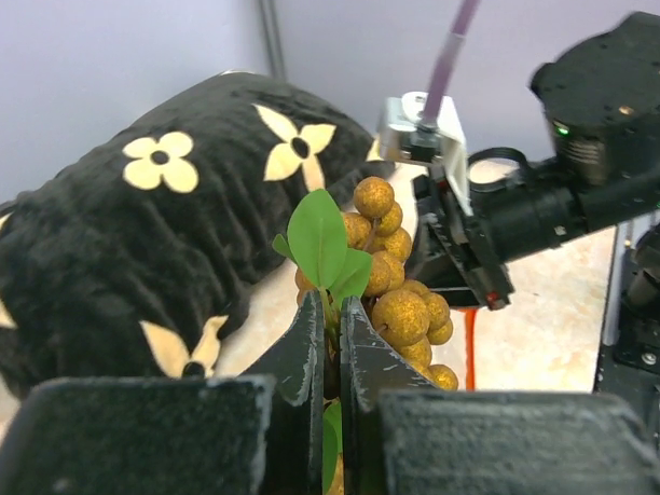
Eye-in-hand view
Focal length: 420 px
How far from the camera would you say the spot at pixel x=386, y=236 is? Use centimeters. 20.1 centimeters
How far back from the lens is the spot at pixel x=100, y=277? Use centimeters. 43.3 centimeters
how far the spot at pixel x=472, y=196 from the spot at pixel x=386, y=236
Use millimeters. 108 millimeters
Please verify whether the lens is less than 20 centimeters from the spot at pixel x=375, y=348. yes
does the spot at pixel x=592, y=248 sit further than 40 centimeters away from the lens yes
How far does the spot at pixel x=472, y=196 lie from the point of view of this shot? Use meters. 0.280 meters
